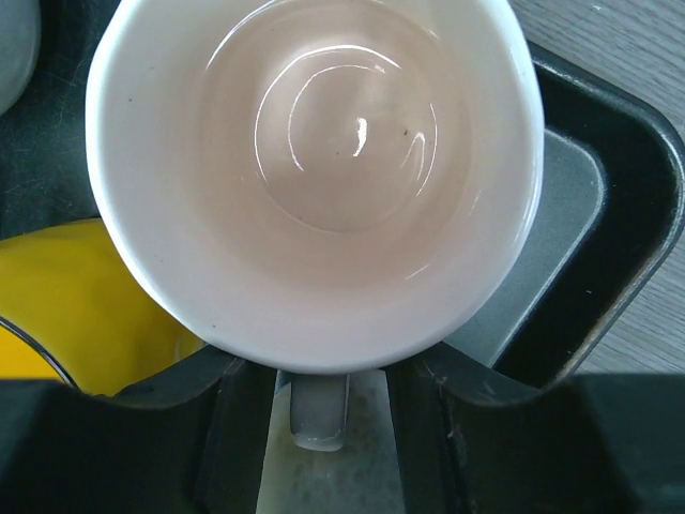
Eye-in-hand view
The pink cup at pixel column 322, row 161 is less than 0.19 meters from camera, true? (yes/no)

yes

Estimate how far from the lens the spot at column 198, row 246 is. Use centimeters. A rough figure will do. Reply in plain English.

The distance from the camera to the spot at column 198, row 246 is 10 centimeters.

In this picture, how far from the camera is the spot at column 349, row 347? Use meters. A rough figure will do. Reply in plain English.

The spot at column 349, row 347 has a depth from the camera of 0.09 meters.

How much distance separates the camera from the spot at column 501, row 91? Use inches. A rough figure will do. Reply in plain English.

The z-distance from the camera to the spot at column 501, row 91 is 3 inches.

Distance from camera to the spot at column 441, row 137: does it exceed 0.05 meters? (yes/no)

yes

